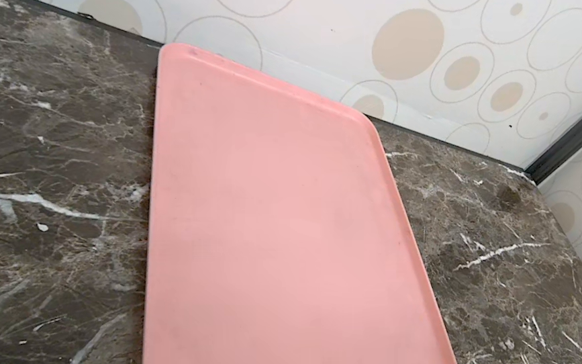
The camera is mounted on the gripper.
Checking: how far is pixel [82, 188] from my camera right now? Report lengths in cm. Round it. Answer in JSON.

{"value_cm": 36}

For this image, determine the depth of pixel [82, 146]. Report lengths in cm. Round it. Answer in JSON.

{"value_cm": 38}

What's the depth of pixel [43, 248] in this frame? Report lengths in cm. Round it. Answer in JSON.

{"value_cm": 32}

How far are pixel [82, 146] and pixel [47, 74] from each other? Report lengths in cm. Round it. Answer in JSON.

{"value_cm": 7}

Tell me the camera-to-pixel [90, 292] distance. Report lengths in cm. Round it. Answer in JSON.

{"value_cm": 31}

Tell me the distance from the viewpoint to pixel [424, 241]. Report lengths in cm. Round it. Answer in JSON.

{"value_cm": 51}

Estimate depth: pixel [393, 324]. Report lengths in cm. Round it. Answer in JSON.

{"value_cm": 40}

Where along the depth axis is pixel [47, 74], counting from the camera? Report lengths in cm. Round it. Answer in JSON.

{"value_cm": 41}

